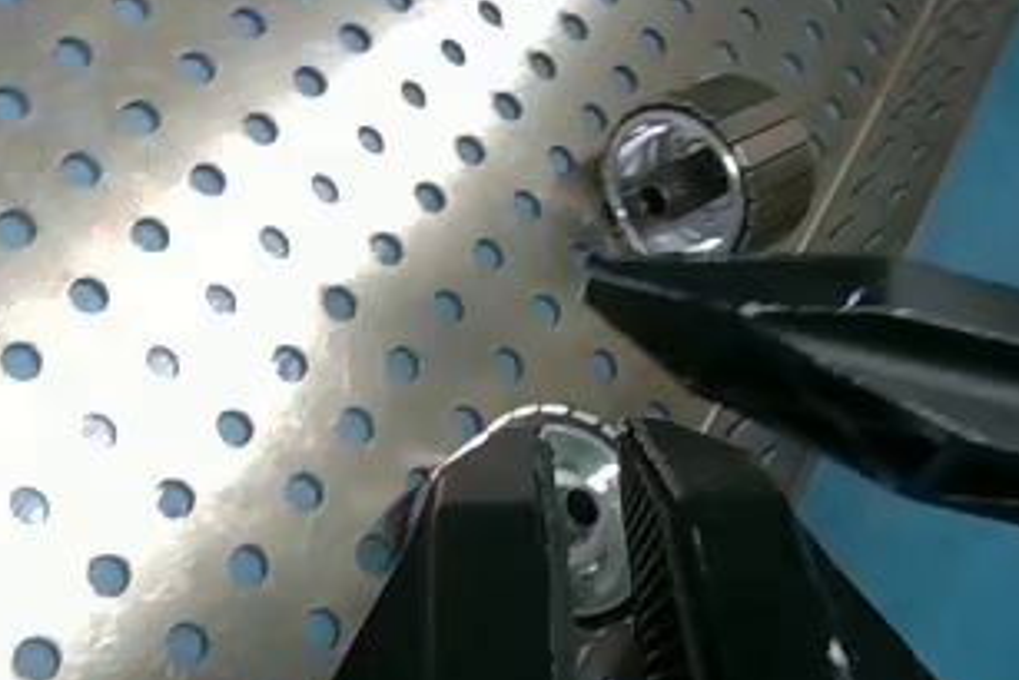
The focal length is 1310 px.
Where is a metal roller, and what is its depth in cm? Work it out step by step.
Location: (708, 170)
Edge pixels: (602, 176), (810, 155)
Apparent span = sqrt((810 - 602)**2 + (176 - 155)**2) = 209 px
True span ~ 3.9 cm
Distance from the camera = focal length * true span / apparent span = 1310 * 3.9 / 209 = 24.4 cm
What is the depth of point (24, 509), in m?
0.184
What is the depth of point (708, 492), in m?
0.083
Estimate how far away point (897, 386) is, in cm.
11.9
